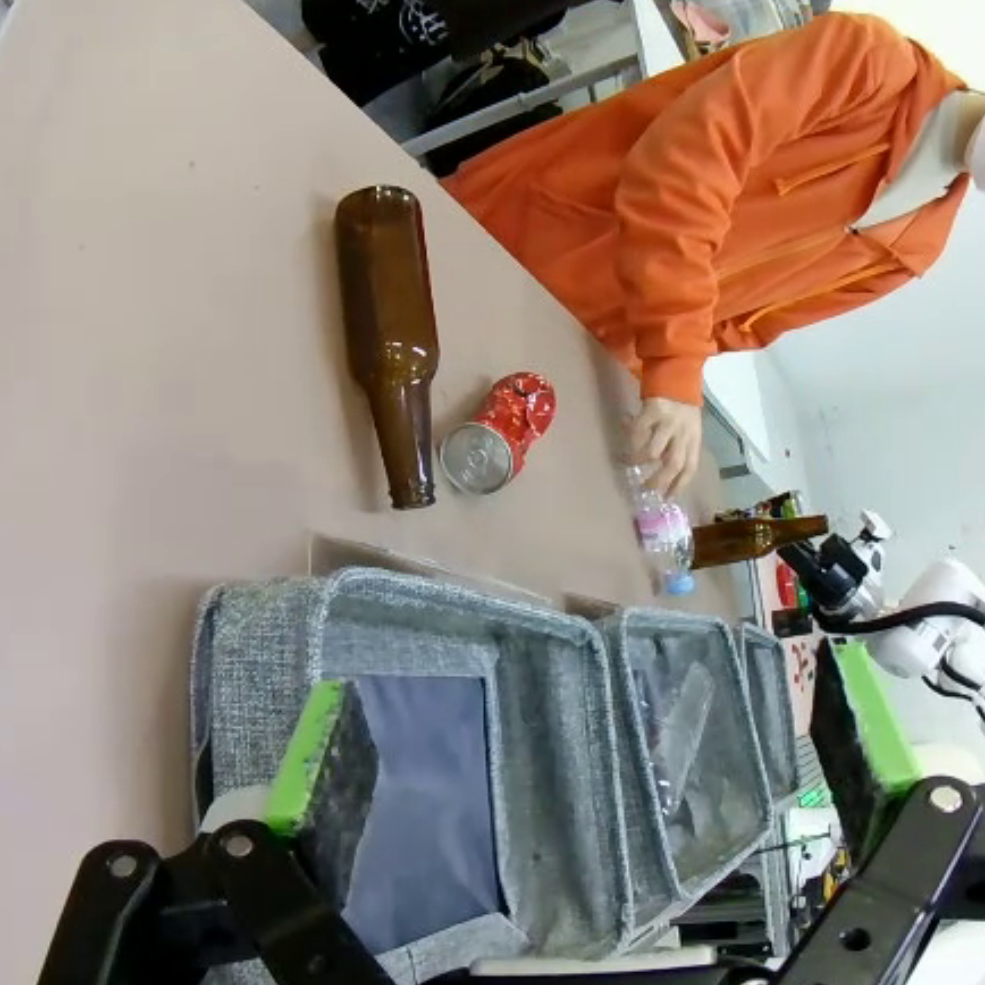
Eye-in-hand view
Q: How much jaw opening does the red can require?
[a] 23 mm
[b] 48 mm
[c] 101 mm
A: b
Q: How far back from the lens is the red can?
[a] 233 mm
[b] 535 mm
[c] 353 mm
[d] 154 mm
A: b
